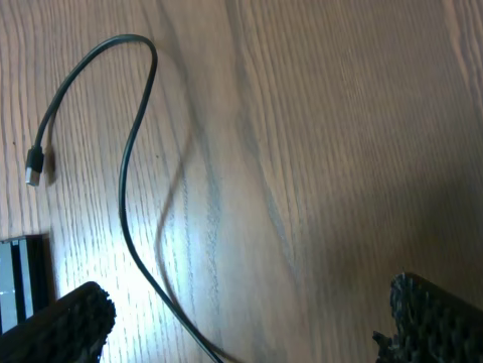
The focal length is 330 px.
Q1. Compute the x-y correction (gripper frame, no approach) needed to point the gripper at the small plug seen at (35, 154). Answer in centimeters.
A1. Left by 18.0 centimeters, then down by 2.9 centimeters

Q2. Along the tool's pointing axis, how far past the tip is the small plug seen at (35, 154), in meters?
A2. About 0.189 meters

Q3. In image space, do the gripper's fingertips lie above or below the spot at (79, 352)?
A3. Above

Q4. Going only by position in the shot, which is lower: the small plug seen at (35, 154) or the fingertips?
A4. The fingertips

